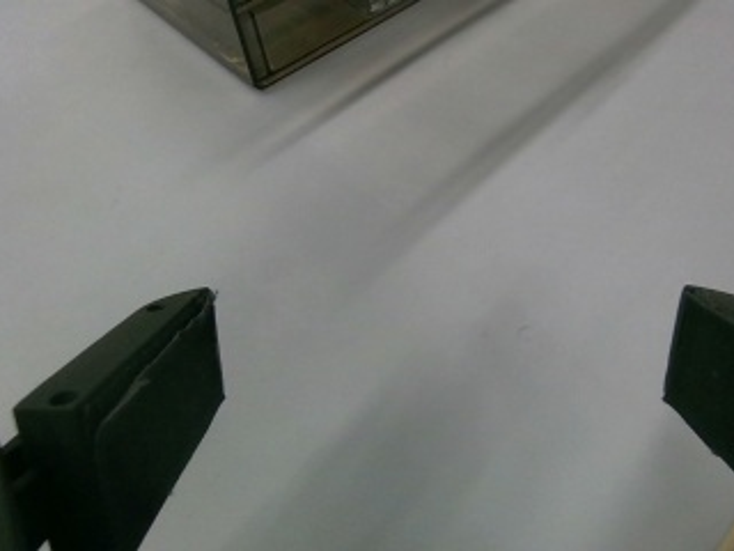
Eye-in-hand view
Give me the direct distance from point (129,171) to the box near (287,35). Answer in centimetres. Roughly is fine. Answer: 9 cm.
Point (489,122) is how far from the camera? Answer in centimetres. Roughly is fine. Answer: 20 cm.
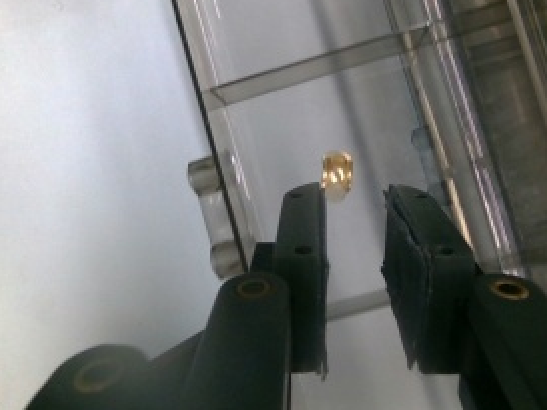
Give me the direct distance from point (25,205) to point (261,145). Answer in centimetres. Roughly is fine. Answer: 12 cm.
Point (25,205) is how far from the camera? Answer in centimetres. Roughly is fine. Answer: 22 cm.
